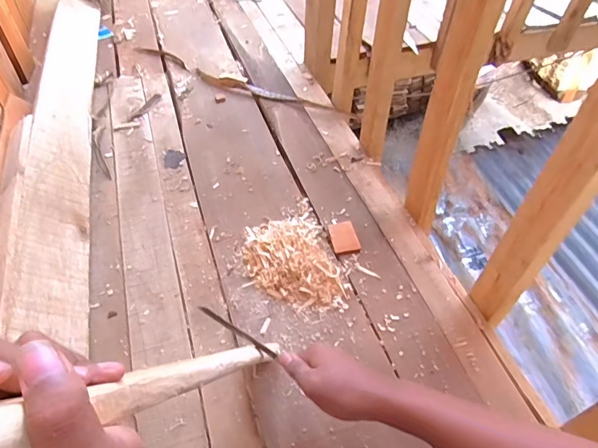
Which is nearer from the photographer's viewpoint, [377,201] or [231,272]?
[231,272]

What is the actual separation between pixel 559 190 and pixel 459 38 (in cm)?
23.1

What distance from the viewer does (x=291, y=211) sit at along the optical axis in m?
0.802

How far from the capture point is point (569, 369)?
3.621ft

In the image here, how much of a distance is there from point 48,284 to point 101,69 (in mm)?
728

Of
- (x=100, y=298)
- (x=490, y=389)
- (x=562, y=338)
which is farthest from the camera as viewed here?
(x=562, y=338)

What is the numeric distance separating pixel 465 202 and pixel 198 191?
2.865 ft

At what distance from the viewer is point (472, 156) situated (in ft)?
4.948

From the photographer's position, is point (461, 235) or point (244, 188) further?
point (461, 235)

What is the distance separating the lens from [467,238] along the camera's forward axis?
1.290m

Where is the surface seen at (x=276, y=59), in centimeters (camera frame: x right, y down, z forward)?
(-6.3, -45.3, 119.3)

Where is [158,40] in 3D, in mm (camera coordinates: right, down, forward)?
(-414, -542, 1246)

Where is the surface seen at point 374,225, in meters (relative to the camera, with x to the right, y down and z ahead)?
(0.132, 0.003, 0.781)

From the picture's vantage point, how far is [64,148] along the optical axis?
827 mm

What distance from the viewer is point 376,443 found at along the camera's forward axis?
0.548 metres

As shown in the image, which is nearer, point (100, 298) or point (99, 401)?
point (99, 401)

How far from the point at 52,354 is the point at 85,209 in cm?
66.2

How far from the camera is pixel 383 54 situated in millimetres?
803

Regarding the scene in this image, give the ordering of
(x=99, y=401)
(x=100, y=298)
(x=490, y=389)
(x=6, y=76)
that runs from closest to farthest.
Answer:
(x=99, y=401), (x=490, y=389), (x=100, y=298), (x=6, y=76)

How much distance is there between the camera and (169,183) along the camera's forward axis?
2.783ft

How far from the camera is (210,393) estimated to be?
57.7 centimetres

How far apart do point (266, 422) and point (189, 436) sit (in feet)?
0.328

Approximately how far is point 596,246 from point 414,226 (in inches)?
36.77
